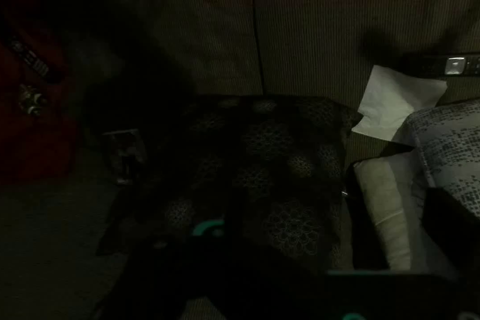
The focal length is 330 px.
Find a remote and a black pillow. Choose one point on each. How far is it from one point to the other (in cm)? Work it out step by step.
Remote: pixel (475, 64), depth ~ 65.9 cm
Black pillow: pixel (268, 142), depth ~ 62.6 cm
Difference in the image plane ~ 44.6 cm
Depth difference = 65.9 - 62.6 = 3.3 cm
Distance = sqrt(difference in the image plane**2 + depth difference**2) = sqrt(44.6**2 + 3.3**2) = 44.7 cm
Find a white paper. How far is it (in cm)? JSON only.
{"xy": [390, 104], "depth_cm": 73.1}
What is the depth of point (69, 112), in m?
0.902
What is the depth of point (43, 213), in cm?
91.4
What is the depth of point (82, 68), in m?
0.836
